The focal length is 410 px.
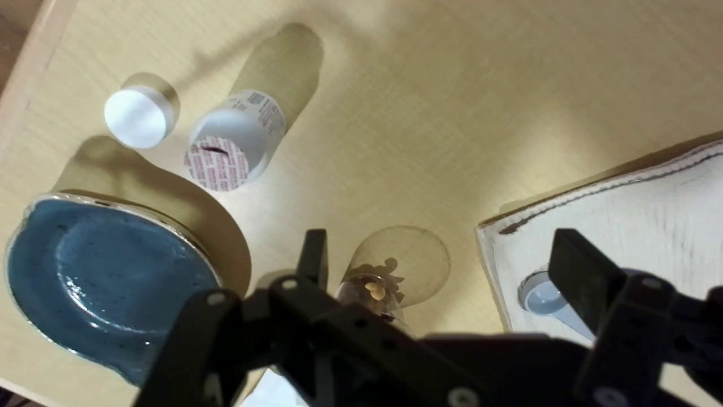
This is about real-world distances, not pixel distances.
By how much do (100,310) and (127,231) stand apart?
9.4 cm

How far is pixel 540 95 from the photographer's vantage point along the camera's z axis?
0.311 metres

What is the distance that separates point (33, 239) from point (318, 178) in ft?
0.752

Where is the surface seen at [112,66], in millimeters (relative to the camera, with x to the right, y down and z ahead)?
(-183, -100, 301)

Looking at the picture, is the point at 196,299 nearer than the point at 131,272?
Yes

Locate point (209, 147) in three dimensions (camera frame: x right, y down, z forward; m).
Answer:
(-0.089, -0.033, 0.239)

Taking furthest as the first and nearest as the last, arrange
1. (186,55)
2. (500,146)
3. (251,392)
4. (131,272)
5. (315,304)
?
1. (251,392)
2. (131,272)
3. (500,146)
4. (186,55)
5. (315,304)

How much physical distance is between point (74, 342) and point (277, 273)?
0.631 feet

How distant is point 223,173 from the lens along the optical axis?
0.247 meters

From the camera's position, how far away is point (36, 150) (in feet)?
1.081

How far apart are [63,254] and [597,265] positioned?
39.8 centimetres

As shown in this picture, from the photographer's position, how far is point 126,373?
386 mm

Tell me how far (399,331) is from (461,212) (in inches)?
10.89

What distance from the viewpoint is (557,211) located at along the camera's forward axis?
33.8 cm

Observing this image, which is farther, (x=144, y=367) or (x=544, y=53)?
(x=144, y=367)

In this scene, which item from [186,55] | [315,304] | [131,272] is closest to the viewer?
[315,304]

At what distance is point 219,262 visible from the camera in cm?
37.6

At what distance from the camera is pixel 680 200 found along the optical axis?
0.332 metres

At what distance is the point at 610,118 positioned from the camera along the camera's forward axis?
1.046ft

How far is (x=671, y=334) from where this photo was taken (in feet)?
0.303

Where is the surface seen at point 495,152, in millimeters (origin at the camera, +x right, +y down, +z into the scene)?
(105, -41, 331)

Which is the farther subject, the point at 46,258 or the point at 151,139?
the point at 46,258

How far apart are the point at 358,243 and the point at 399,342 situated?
283 mm
